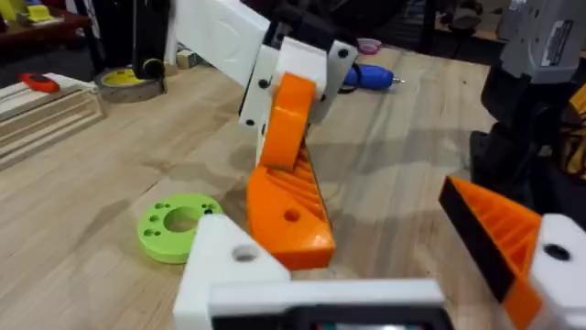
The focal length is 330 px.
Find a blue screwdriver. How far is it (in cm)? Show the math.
Location: (379, 78)
Edges: (373, 89), (376, 66)
Apparent span = √((376 - 373)² + (89 - 66)²) = 23 px
Real span ≈ 4.6 cm
Distance from the camera = focal length × real span / apparent span = 330 × 4.6 / 23 = 66.0 cm
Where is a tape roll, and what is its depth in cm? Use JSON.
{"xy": [123, 88], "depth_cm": 57.7}
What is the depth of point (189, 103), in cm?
60.1
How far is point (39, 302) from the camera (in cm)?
29.2
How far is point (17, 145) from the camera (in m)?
0.448
